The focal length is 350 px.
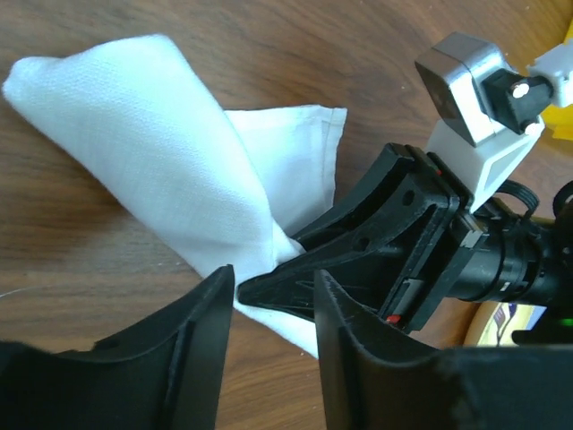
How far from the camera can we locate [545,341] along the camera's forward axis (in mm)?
206

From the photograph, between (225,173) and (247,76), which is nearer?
(225,173)

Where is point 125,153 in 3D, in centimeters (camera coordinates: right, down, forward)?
(-6.6, -2.6, 13.8)

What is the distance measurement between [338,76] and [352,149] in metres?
0.05

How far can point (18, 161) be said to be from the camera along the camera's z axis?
138 mm

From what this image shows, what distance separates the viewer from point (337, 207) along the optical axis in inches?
8.10

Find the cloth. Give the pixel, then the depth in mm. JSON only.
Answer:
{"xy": [180, 152], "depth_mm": 141}

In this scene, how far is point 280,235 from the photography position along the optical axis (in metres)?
0.19

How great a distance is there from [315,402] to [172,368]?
0.992 ft

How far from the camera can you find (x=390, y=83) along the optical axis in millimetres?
249

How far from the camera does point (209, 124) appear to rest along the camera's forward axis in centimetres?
14.4

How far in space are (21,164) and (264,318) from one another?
148 mm

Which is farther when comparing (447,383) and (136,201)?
(136,201)

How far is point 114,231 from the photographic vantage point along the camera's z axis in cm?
16.9

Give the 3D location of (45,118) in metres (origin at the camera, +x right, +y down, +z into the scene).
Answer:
(-0.090, -0.036, 0.126)

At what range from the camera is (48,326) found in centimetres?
16.5

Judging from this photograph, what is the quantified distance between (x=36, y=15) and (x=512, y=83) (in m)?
0.18

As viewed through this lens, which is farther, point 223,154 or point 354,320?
point 223,154
